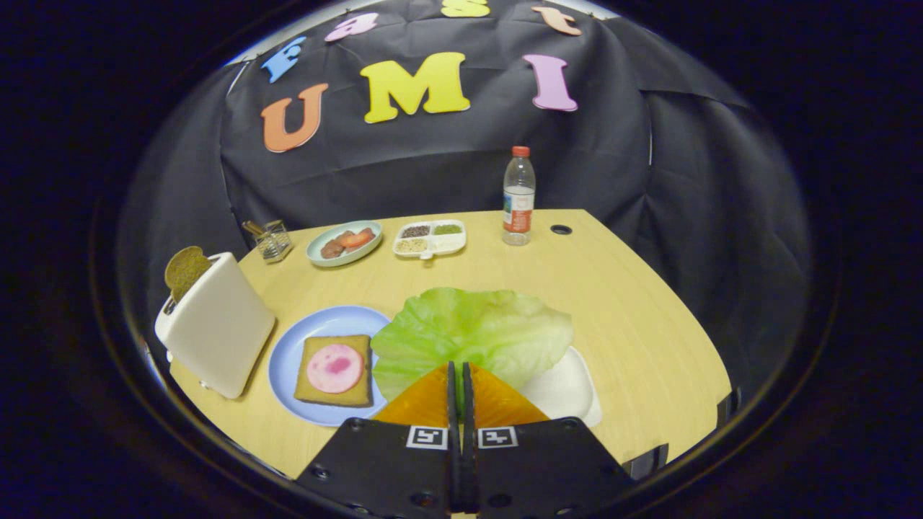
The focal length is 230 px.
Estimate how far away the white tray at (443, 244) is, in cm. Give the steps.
Physical size ≈ 16.6 cm
Edges: (394, 241), (466, 237)
Apparent size = √((466 − 394)² + (241 − 237)²) = 72 px
Depth = focal length × physical size / apparent size = 230 × 16.6 / 72 = 53.0 cm
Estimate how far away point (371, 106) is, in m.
0.55
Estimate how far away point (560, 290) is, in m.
0.37
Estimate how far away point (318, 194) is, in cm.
69.7
